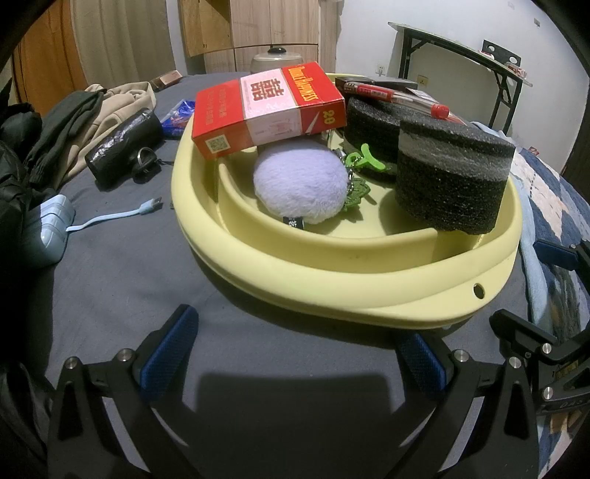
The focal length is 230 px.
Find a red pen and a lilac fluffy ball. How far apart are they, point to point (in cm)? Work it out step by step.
Red pen: pixel (398, 98), depth ≈ 11.4 cm
Lilac fluffy ball: pixel (301, 184), depth ≈ 11.9 cm
Difference in the image plane ≈ 9.1 cm
Depth difference = 11.9 - 11.4 = 0.5 cm
Straight-line distance = sqrt(difference in the image plane^2 + depth difference^2) = sqrt(9.1^2 + 0.5^2) = 9.1 cm
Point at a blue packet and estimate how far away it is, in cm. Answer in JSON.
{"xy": [181, 111], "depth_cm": 20.5}
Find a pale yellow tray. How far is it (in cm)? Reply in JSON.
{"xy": [332, 291], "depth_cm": 7.6}
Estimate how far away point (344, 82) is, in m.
0.14
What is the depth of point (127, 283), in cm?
11.3
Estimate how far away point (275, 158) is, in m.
0.12
